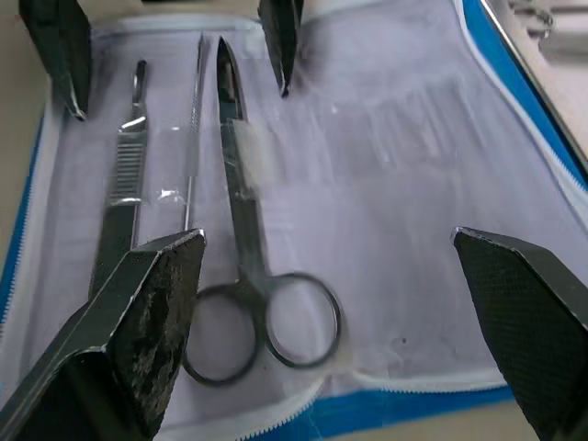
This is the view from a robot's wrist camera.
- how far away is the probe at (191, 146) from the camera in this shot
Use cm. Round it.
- 14cm
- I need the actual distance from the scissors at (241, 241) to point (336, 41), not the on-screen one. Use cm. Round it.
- 11cm
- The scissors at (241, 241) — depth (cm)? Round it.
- 12cm
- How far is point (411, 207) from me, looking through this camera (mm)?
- 136mm
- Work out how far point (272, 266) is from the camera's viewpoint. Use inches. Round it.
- 5in
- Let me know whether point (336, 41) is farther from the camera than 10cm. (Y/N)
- Y
